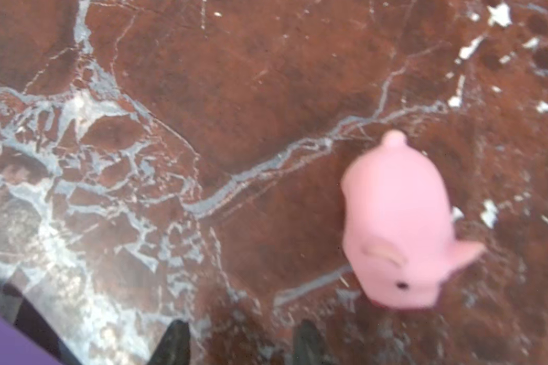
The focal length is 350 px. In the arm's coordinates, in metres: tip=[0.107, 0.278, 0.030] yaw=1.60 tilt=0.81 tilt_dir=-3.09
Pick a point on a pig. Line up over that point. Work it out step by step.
Pig: at (405, 253)
Where the gripper would land: (235, 323)
Gap right in the image ≈ 0.049 m
Gap up in the image ≈ 0.020 m
Image right, in the arm's axes = (cos(yaw), sin(yaw)) = (cos(1.60), sin(1.60)) = (-0.029, 1.000)
Image up, in the arm's axes = (-sin(yaw), cos(yaw)) = (-1.000, -0.029)
Move = gap right × image right + gap up × image up = 0.049 × (-0.029, 1.000) + 0.020 × (-1.000, -0.029) = (-0.021, 0.048) m
Goal = tip + move = (0.107, 0.278) + (-0.021, 0.048) = (0.086, 0.326) m
Length of the move = √((-0.021)² + 0.048²) = 0.052 m
Lined up to begin with (within 0.02 m)? 0.052 ≥ 0.02, so no
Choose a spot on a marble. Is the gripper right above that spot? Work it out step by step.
Marble: at (115, 25)
Where the gripper would land: (235, 323)
Gap right in the image ≈ -0.049 m
Gap up in the image ≈ 0.105 m
Image right, in the arm's axes = (cos(yaw), sin(yaw)) = (cos(1.60), sin(1.60)) = (-0.029, 1.000)
Image up, in the arm's axes = (-sin(yaw), cos(yaw)) = (-1.000, -0.029)
Move = gap right × image right + gap up × image up = -0.049 × (-0.029, 1.000) + 0.105 × (-1.000, -0.029) = (-0.104, -0.052) m
Goal = tip + move = (0.107, 0.278) + (-0.104, -0.052) = (0.003, 0.226) m
Length of the move = √((-0.104)² + (-0.052)²) = 0.116 m
Lined up (within 0.02 m)? 0.116 ≥ 0.02, so no
